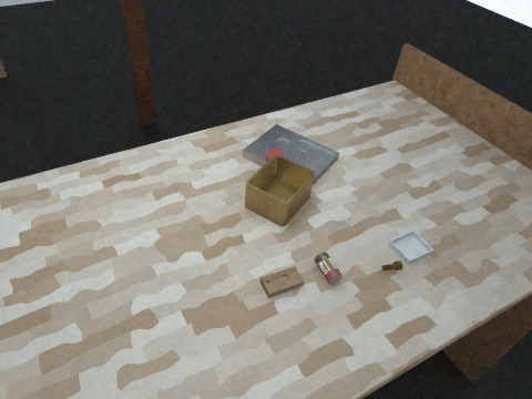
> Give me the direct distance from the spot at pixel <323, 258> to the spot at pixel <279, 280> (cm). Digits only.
10.5
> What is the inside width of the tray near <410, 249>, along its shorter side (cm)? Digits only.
5.9
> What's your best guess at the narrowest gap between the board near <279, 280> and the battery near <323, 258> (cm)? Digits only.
4.6
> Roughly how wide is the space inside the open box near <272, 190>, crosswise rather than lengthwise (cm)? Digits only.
10.5
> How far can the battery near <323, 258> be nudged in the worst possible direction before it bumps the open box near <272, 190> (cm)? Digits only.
12.1
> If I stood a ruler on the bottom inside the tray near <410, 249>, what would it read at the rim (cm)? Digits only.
1.3
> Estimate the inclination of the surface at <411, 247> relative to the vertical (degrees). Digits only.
90
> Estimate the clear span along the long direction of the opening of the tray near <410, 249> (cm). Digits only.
6.8
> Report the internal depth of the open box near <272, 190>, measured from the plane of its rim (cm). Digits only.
7.1
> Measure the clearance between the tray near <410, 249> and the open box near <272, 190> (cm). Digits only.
21.8
